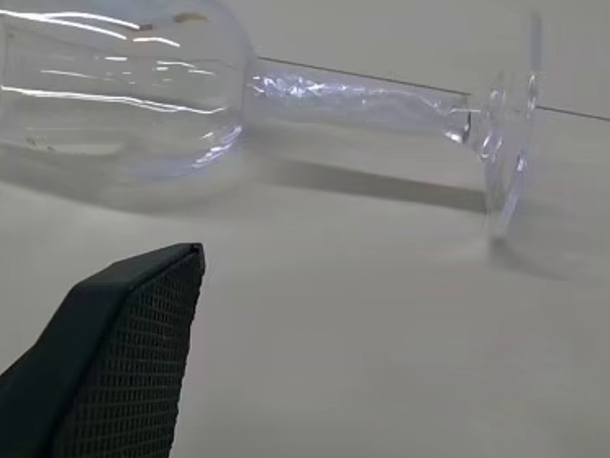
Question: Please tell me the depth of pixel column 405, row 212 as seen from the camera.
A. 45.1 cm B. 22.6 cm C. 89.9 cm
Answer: B.

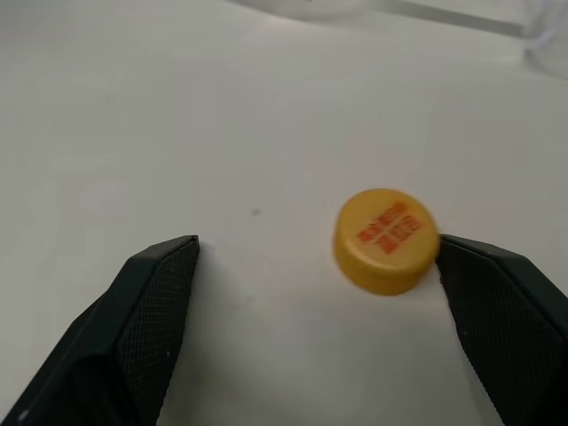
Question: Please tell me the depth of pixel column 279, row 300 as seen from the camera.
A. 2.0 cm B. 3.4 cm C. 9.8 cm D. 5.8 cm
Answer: C.

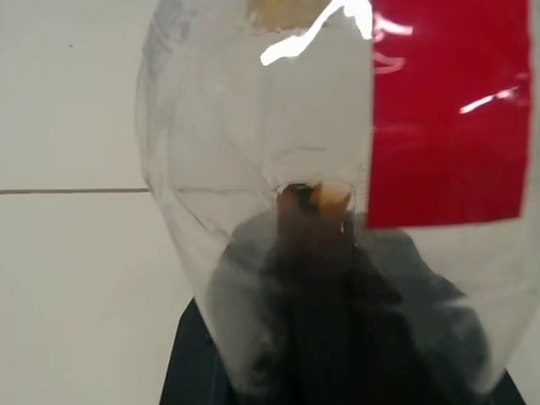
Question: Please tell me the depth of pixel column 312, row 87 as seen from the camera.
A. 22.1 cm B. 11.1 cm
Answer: A.

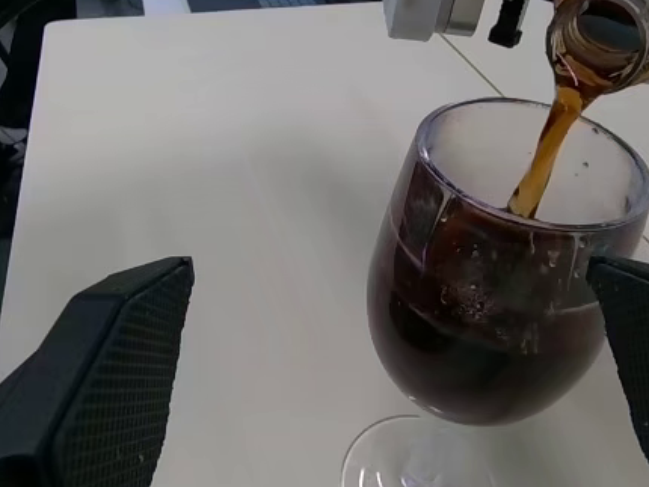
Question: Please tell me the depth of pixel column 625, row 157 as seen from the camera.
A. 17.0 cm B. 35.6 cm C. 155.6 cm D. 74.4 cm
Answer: A.

